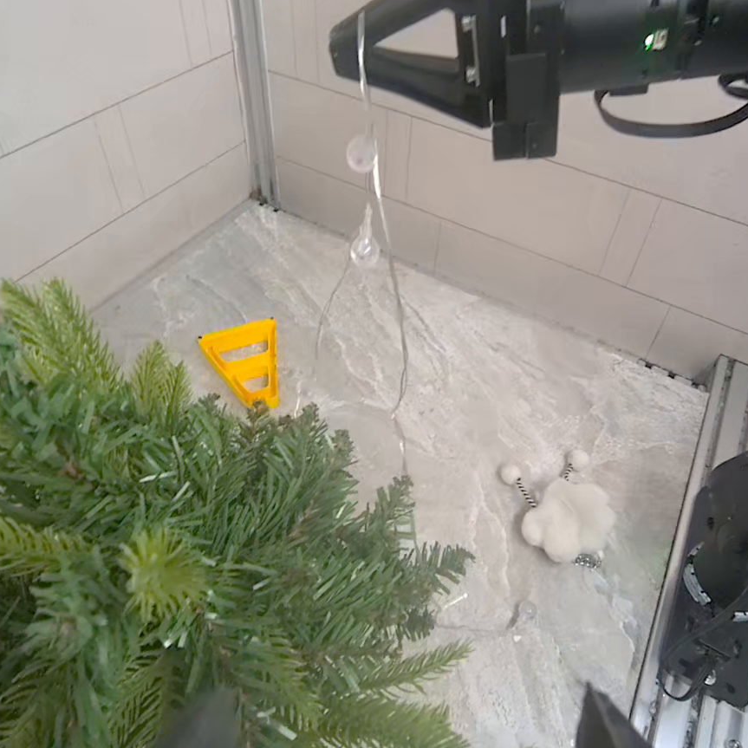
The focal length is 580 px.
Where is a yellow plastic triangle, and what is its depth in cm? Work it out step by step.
Location: (222, 343)
Edges: (212, 366), (276, 363)
Size in the image = √((276 − 212)² + (366 − 363)²) = 64 px
Actual size ≈ 7.2 cm
Depth = focal length × actual size ÷ size in the image = 580 × 7.2 ÷ 64 = 65.2 cm
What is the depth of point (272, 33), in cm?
79.2
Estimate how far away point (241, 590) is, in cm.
21.4
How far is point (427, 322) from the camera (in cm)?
75.6
